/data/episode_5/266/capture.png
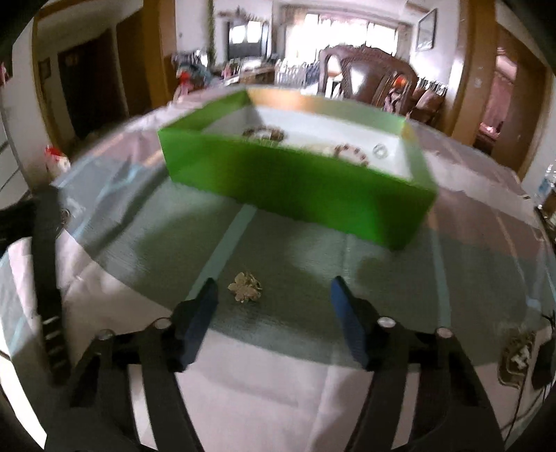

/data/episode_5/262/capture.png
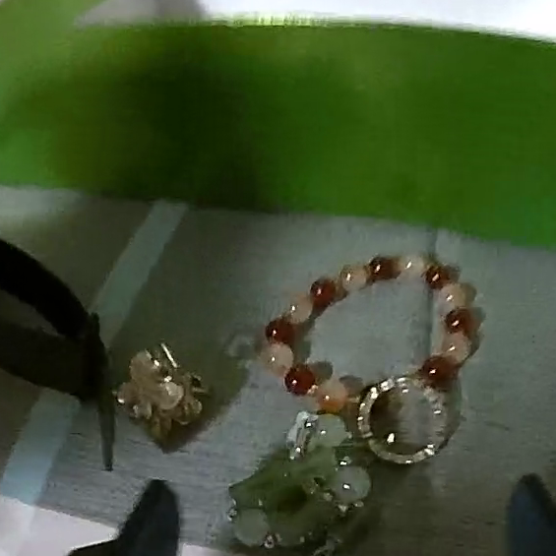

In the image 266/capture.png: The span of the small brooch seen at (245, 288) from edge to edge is two centimetres.
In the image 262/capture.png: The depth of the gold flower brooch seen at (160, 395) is fifteen centimetres.
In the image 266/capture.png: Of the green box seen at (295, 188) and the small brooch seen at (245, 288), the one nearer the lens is the small brooch.
